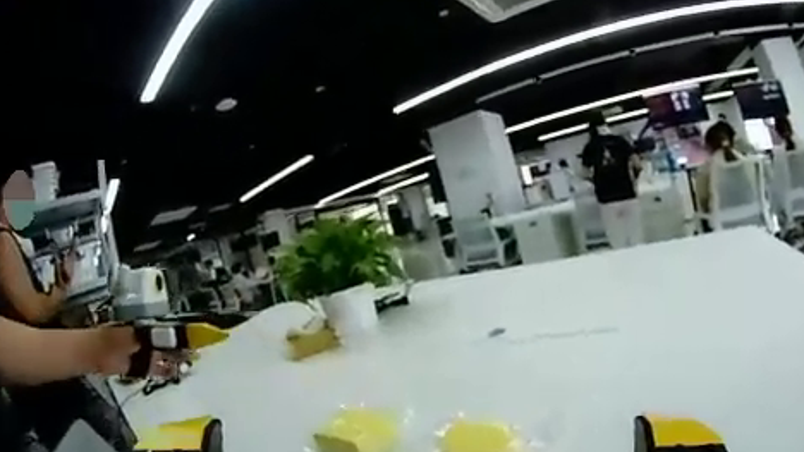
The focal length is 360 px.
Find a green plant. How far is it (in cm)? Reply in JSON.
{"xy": [342, 253], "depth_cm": 91.9}
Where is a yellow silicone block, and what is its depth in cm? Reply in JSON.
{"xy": [480, 451], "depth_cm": 29.7}
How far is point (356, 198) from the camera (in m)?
5.746
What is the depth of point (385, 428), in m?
0.393
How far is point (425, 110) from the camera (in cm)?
540.9
